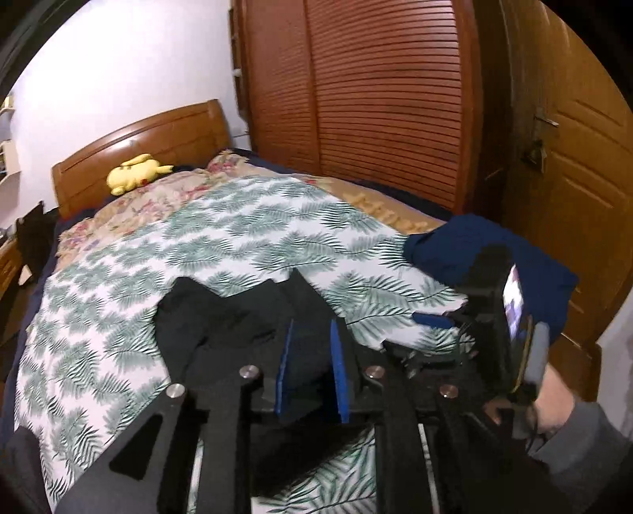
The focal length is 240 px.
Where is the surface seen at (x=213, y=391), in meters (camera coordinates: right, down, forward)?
(-0.032, 0.041, 0.065)

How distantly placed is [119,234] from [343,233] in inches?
38.93

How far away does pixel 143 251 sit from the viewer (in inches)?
26.39

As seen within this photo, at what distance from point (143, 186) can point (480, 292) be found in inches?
66.46

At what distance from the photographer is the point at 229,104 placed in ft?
5.262

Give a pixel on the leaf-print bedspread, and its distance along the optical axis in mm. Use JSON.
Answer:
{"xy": [257, 229], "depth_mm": 653}

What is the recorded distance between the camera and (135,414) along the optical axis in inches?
9.79

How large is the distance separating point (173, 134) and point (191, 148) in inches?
7.28

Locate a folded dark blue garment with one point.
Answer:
[475, 249]

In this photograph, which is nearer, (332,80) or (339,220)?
(339,220)

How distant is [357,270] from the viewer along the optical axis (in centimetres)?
49.1

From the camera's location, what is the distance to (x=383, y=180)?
32.52 inches

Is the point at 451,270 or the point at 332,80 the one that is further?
the point at 332,80

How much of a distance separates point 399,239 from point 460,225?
14.7 cm

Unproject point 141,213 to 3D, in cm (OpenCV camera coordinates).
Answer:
(-90.6, -26.0, 102.7)

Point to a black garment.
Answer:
[222,316]

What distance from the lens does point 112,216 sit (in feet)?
3.342

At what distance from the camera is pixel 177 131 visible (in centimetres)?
138.4

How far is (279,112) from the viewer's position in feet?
3.785

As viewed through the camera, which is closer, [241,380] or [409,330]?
[241,380]
